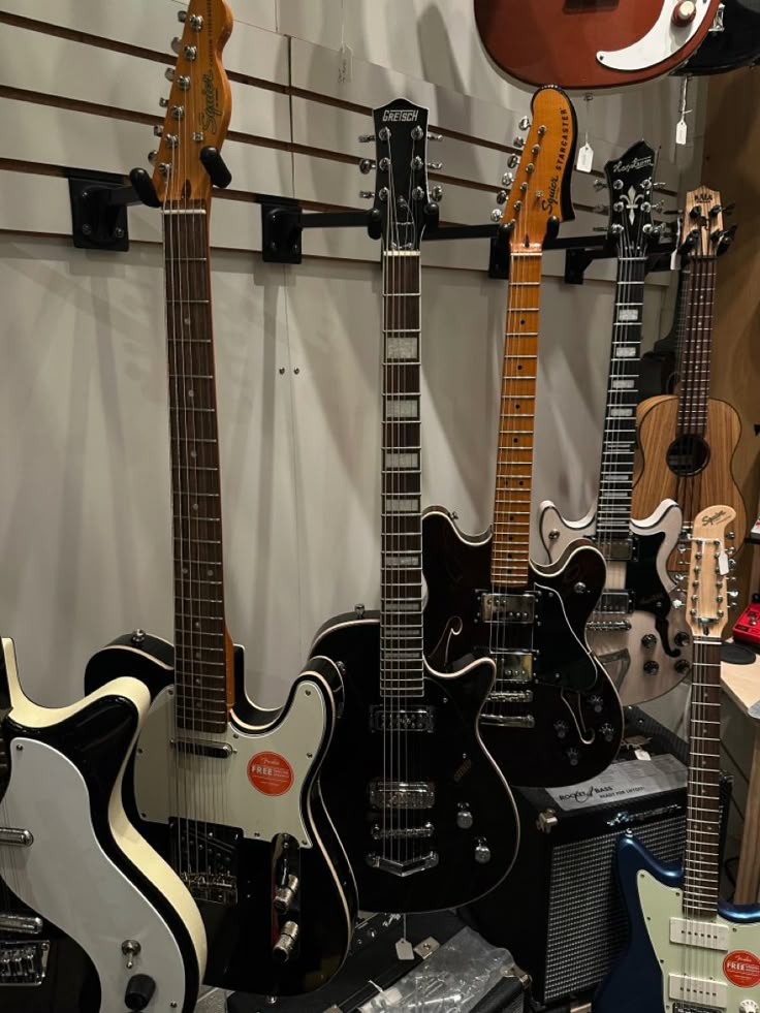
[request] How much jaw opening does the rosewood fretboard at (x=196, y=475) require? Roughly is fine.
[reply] 0.05m
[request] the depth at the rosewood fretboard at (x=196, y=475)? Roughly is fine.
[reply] 1.04m
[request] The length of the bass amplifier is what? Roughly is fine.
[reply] 0.38m
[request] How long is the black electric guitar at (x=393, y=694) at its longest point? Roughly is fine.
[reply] 0.97m
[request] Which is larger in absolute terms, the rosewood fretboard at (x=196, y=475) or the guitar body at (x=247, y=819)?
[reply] the rosewood fretboard
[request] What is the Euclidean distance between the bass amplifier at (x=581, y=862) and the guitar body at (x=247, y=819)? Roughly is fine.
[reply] 0.50m
